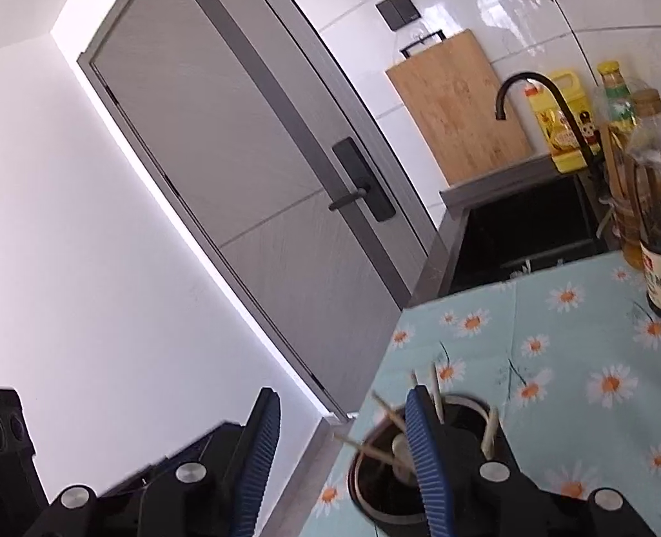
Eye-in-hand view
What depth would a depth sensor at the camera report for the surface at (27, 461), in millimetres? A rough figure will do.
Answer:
148
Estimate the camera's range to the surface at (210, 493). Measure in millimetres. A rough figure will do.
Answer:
72
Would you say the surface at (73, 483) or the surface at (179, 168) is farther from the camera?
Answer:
surface at (179, 168)
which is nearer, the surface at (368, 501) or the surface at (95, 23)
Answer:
surface at (368, 501)
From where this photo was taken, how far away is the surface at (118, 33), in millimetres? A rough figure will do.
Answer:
1194
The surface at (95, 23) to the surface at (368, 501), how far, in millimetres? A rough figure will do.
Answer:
1812
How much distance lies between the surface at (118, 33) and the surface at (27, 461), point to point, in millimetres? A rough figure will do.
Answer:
1616
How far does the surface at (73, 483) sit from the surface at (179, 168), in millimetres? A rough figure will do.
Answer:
1235
